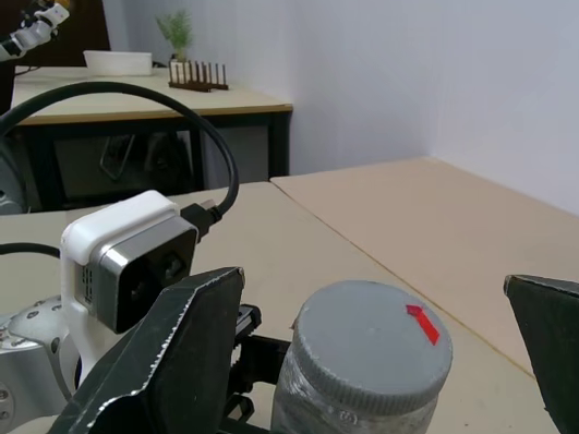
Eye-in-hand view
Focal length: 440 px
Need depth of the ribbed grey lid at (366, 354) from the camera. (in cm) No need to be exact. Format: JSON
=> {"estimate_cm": 13}
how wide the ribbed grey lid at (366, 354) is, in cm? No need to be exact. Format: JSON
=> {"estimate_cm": 5}
